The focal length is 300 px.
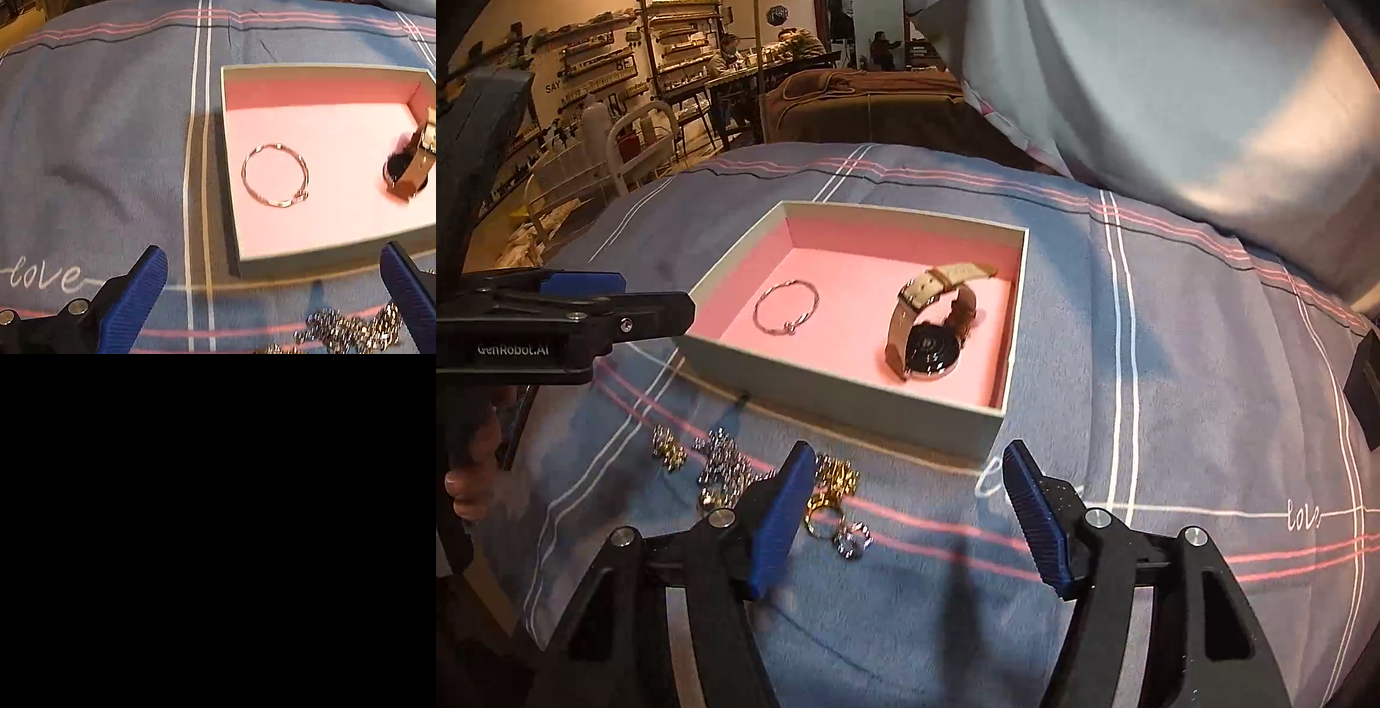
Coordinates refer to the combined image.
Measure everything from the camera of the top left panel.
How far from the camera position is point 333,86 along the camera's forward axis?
23.5 centimetres

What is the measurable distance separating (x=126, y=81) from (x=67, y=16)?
217 millimetres

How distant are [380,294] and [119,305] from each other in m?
0.168

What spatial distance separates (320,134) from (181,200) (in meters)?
0.128

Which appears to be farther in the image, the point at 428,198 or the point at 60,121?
the point at 60,121

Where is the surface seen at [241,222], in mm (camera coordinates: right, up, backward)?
(15, -31, -202)

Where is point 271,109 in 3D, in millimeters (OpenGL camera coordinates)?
(47, 60, -254)

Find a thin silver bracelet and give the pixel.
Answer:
[274,175]

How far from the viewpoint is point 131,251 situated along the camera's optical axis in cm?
19.5

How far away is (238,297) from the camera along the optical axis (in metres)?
0.176

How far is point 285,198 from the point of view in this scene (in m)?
0.209

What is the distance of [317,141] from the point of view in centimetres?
23.4

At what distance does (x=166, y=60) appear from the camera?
293 mm

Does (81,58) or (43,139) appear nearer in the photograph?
(43,139)

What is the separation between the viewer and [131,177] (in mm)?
225

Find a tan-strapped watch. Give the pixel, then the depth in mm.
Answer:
(416,159), 173 mm

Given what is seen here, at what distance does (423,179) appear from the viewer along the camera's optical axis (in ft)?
0.581

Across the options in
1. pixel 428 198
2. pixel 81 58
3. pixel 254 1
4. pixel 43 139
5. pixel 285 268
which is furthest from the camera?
pixel 254 1

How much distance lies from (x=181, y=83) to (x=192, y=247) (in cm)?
16.2
